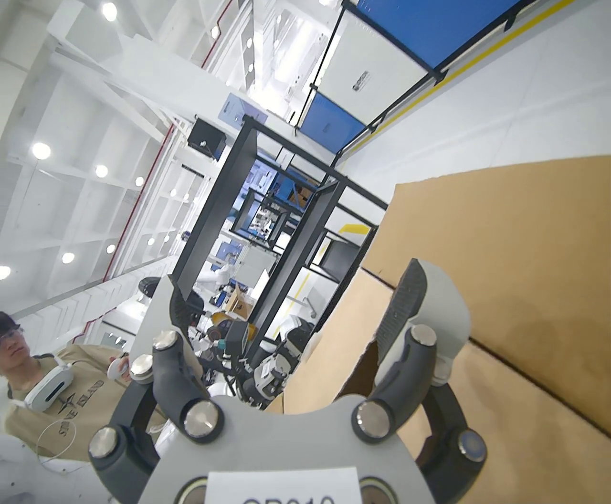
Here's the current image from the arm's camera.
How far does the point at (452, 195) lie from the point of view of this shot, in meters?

0.19

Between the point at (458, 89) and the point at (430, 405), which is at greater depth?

point at (458, 89)

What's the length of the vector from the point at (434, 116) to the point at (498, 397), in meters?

2.45

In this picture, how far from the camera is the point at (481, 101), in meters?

1.41

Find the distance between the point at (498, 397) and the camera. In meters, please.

0.11

